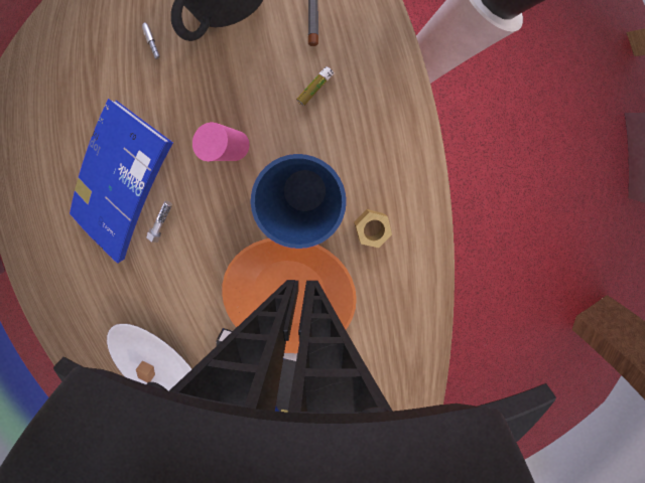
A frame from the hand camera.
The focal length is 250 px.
Prompt: Horizontally speaking, is the plate at pixel 277,267 right of the tool tip? Answer yes or no.
Response: no

Prompt: Operator question: how far should I jog the arm left/right and up/down to center on the cup at pixel 298,201?
Response: left 1.8 cm, up 0.6 cm

Prompt: Work out how the tool tip must move in its own frame to touch the cylinder.
Response: left 7.1 cm, up 6.4 cm, forward 9.3 cm

